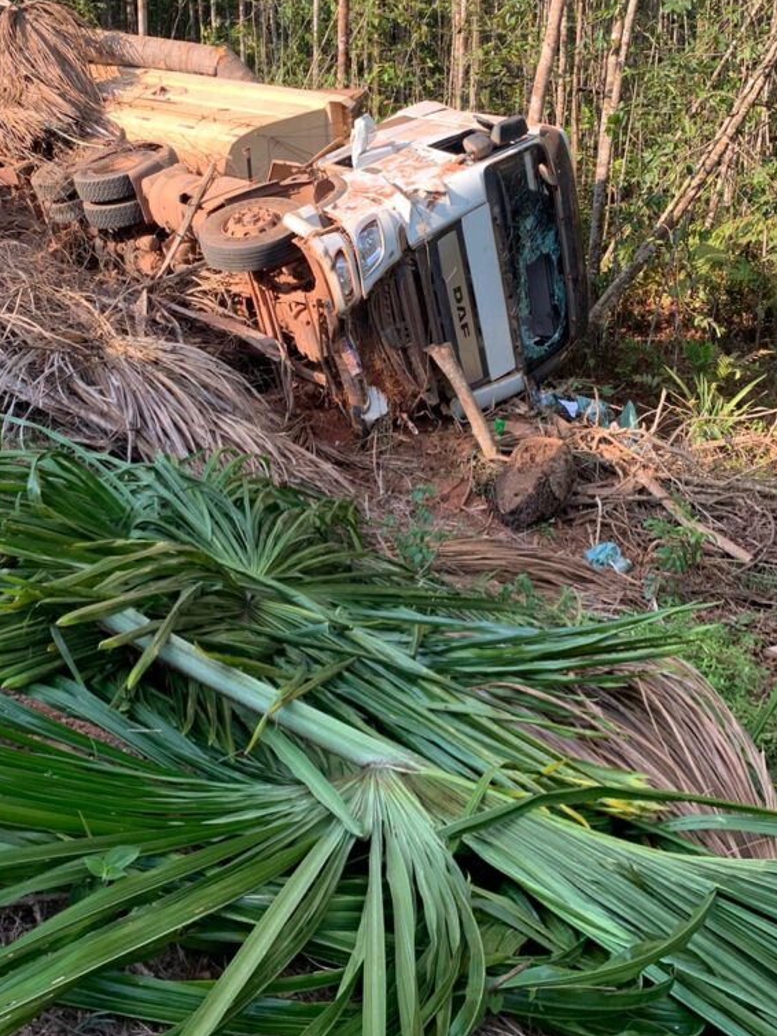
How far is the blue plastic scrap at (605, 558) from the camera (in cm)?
509.4
